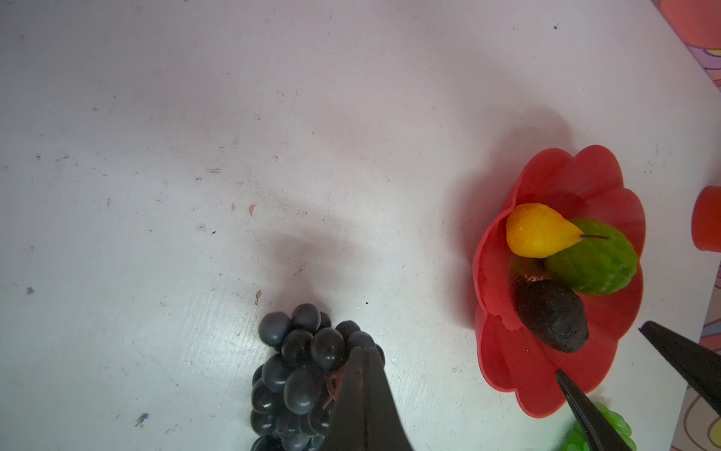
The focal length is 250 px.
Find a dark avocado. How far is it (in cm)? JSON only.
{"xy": [549, 307], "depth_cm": 24.9}
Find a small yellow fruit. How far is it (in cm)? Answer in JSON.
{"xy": [539, 232], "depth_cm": 23.6}
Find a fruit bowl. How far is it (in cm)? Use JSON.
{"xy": [576, 183], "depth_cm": 27.4}
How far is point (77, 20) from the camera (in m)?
0.150
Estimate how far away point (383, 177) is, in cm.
22.6
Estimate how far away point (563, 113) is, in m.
0.298
